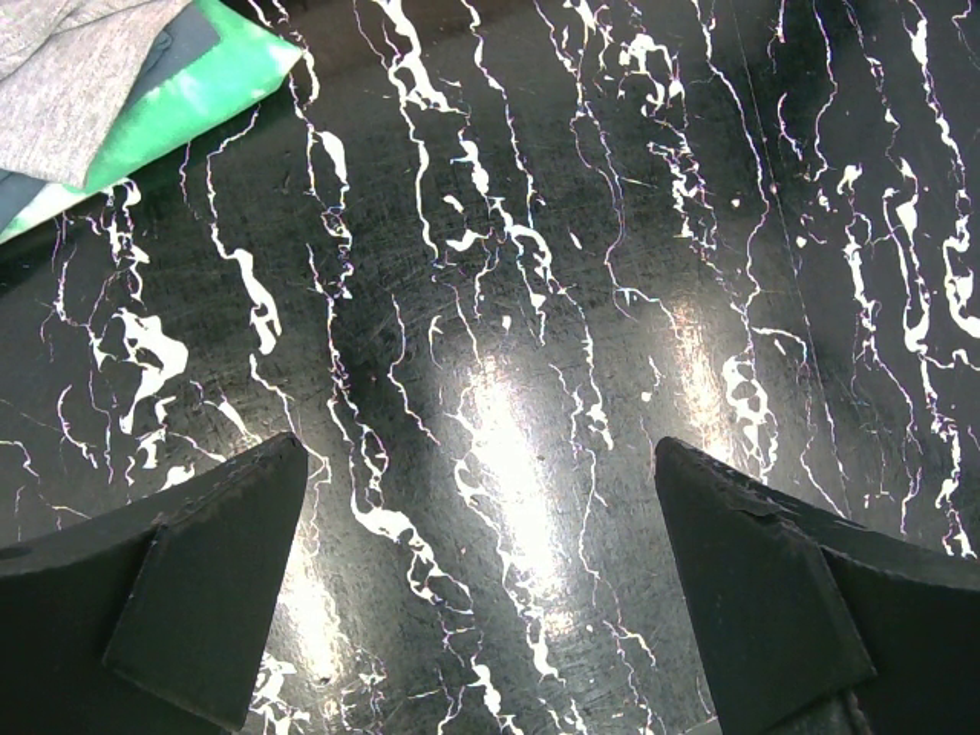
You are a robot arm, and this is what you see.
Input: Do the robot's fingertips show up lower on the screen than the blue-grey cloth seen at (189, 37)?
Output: Yes.
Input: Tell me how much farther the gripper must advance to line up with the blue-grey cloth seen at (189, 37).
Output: Around 0.193 m.
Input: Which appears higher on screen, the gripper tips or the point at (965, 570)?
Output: The gripper tips.
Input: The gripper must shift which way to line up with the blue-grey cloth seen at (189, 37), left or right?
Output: Left.
